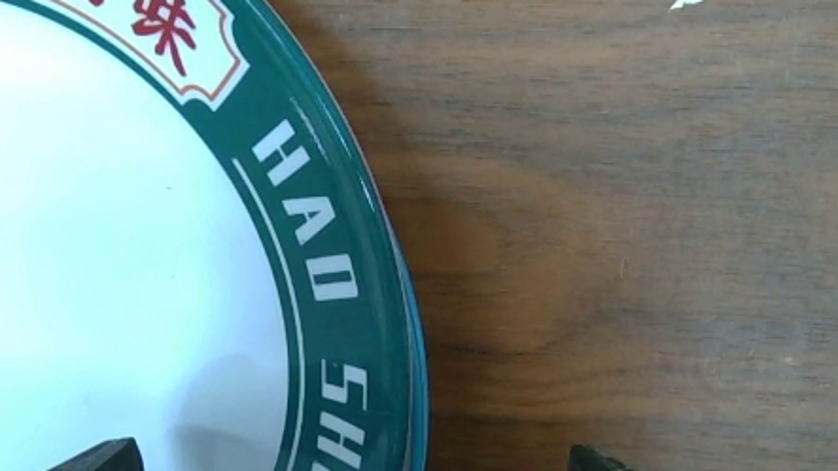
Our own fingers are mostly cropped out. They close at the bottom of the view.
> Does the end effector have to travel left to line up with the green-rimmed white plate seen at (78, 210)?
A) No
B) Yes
B) Yes
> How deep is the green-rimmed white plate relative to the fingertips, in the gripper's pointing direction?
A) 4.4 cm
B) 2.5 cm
A) 4.4 cm
